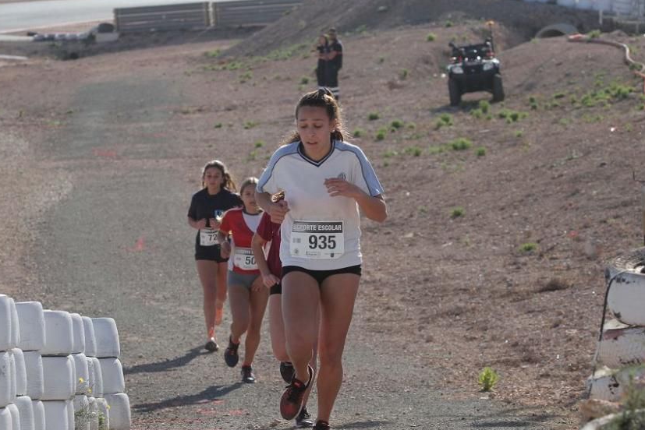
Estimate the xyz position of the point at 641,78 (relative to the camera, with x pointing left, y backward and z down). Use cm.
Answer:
(-712, -5583, -306)

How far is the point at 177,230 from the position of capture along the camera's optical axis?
37.1m

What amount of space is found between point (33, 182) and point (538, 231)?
16.7 meters

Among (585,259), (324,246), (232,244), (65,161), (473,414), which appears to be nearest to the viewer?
(324,246)

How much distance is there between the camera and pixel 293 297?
1354 centimetres

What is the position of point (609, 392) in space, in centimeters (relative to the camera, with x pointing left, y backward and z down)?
(-161, -1402, 100)

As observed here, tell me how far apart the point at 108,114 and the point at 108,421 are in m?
51.4

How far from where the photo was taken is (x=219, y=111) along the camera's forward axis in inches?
2679

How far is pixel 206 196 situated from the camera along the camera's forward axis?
22980 mm

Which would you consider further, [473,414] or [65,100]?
[65,100]

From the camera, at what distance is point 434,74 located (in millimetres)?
74810

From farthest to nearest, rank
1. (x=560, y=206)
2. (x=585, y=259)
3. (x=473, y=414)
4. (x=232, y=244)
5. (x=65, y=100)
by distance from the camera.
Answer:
(x=65, y=100)
(x=560, y=206)
(x=585, y=259)
(x=232, y=244)
(x=473, y=414)

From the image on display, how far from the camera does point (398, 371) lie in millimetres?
21629

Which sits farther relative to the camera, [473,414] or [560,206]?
[560,206]

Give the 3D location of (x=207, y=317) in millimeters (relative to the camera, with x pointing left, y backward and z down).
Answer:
(1092, -23678, 970)

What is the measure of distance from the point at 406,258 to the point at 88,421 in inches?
668

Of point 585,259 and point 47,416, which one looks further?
point 585,259

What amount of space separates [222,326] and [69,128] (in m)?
37.9

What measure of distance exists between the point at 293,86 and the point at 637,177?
139 feet

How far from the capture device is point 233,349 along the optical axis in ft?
69.7

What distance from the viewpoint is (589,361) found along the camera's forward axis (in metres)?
20.4

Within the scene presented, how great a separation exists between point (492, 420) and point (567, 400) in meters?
1.52

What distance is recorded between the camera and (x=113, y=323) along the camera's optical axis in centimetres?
1867
